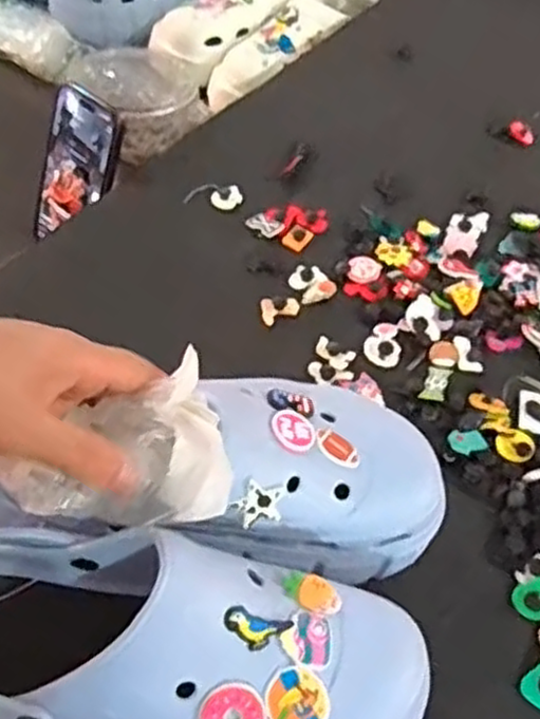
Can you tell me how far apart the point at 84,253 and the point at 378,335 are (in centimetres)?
23.5

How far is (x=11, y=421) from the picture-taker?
30.2 cm

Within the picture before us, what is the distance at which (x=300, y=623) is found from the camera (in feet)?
1.12

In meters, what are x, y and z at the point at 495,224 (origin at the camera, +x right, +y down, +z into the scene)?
(0.187, -0.111, 0.667)

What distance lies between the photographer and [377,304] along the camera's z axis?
0.60m

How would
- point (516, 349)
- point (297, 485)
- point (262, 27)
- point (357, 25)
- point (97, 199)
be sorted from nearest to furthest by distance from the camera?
1. point (297, 485)
2. point (516, 349)
3. point (97, 199)
4. point (357, 25)
5. point (262, 27)

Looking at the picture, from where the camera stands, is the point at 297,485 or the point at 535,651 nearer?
the point at 297,485

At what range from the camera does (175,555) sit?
0.33 m

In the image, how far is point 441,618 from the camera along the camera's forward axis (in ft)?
1.53

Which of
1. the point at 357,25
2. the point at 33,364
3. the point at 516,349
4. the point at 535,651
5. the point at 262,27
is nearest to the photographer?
the point at 33,364

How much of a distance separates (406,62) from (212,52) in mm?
240

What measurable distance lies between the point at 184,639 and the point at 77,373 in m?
0.12

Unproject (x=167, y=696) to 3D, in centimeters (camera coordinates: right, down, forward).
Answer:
(-4.4, 14.7, 32.2)

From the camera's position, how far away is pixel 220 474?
341 millimetres

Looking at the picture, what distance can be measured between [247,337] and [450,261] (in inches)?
7.13

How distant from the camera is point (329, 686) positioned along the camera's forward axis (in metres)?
0.33

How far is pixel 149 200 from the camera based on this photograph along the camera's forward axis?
667 mm

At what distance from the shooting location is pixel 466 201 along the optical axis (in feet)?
2.23

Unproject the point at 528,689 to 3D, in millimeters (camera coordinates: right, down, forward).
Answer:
(141, 181, 416)

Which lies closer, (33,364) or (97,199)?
(33,364)

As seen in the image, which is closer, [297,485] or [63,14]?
[297,485]

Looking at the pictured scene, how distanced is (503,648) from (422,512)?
0.11 meters

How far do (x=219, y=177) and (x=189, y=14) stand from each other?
0.34 metres
